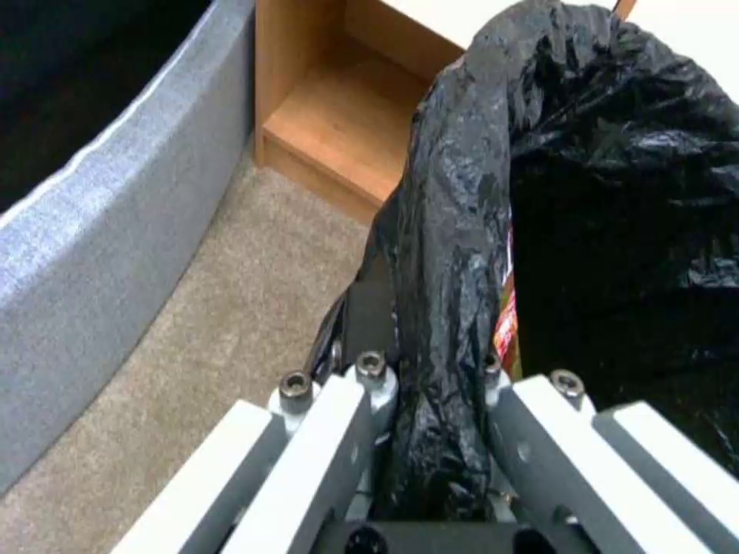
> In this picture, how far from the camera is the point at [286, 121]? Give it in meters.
0.62 m.
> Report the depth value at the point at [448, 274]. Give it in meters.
0.10 m.
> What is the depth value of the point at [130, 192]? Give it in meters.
0.37 m.
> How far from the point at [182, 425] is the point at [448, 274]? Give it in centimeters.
44 cm.
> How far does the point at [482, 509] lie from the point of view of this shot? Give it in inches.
3 in.
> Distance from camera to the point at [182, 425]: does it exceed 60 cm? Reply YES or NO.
NO.
